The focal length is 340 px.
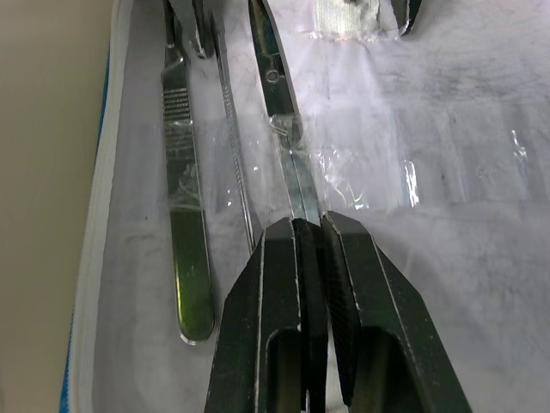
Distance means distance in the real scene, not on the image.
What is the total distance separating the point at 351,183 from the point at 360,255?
38mm

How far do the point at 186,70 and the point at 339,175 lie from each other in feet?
0.221

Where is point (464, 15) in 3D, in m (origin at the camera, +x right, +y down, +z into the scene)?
(0.071, -0.071, 0.124)

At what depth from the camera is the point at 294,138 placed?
0.113 meters

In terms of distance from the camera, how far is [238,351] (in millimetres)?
57

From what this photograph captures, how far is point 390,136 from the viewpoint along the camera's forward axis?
0.367 ft

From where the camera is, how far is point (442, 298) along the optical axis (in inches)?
3.92

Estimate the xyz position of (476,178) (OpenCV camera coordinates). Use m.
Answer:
(0.065, -0.008, 0.108)

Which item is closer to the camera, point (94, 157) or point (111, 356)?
point (111, 356)

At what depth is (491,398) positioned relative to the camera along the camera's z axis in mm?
93

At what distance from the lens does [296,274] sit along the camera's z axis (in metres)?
0.069

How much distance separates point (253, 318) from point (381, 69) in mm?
99

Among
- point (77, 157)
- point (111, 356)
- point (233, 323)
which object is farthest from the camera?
point (77, 157)

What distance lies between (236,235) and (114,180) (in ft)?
0.149

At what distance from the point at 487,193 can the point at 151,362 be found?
116 millimetres

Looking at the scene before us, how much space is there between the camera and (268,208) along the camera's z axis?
0.351ft

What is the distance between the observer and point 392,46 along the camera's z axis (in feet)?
0.397

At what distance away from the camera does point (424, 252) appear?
10.3 cm

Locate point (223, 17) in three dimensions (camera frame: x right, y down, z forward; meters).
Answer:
(-0.019, -0.071, 0.127)

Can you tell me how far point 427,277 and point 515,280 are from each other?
0.026 m

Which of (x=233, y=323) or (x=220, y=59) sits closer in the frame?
(x=233, y=323)

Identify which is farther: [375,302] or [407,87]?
[407,87]

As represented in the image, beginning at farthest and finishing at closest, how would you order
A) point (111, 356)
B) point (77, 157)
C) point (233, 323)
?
point (77, 157), point (111, 356), point (233, 323)
